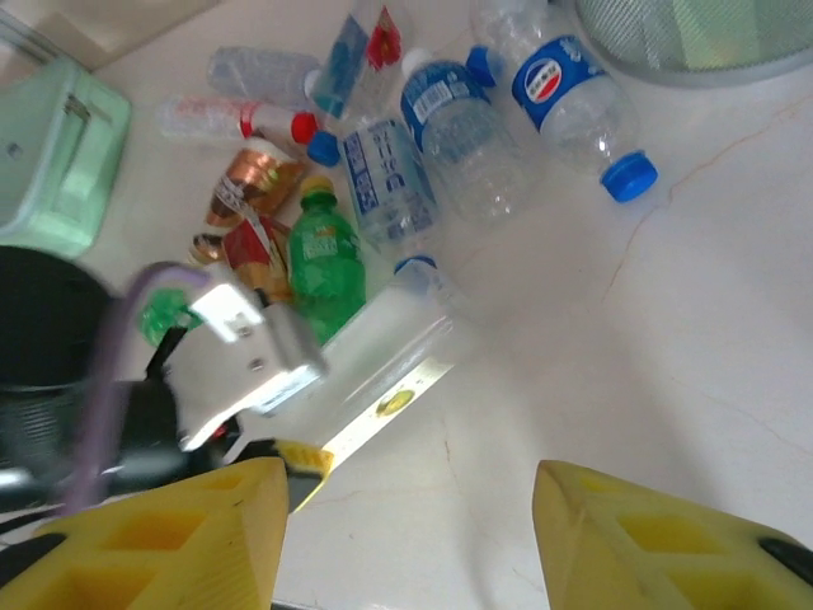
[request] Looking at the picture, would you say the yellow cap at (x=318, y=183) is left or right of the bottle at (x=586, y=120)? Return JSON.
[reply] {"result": "left"}
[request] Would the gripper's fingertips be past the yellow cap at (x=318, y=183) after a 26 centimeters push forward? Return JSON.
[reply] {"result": false}
